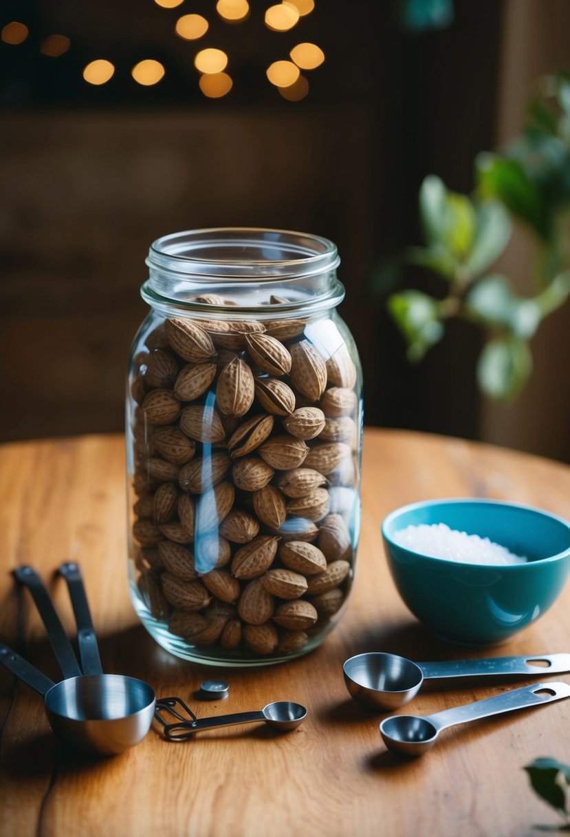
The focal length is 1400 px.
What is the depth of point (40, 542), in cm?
67.2
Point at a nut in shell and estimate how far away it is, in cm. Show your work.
Position in the image: (235, 388)
Edges: (232, 415), (237, 357)
Size in pixels = sqrt((237 - 232)^2 + (415 - 357)^2) = 58 px
Actual size: about 2.2 cm
Distance from the camera = focal length * actual size / size in pixels = 1400 * 2.2 / 58 = 53.1 cm
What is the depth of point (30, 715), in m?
0.527
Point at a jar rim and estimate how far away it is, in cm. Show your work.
Position in the image: (243, 254)
Edges: (148, 254), (337, 254)
Size in pixels = 337 - 148 = 189 px
Actual size: about 8.2 cm
Distance from the camera = focal length * actual size / size in pixels = 1400 * 8.2 / 189 = 60.7 cm
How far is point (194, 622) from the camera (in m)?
0.551
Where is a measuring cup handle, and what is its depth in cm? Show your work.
Position in the image: (49, 621)
Edges: (24, 566), (76, 676)
Size in pixels = sqrt((76 - 24)^2 + (676 - 566)^2) = 122 px
Actual size: about 5.0 cm
Distance from the camera = focal length * actual size / size in pixels = 1400 * 5.0 / 122 = 57.4 cm
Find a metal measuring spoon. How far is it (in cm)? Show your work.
Position in the image: (267, 714)
Edges: (163, 731), (306, 710)
Size in pixels = sqrt((306 - 163)^2 + (731 - 710)^2) = 145 px
Actual size: about 5.3 cm
Distance from the camera = focal length * actual size / size in pixels = 1400 * 5.3 / 145 = 51.2 cm
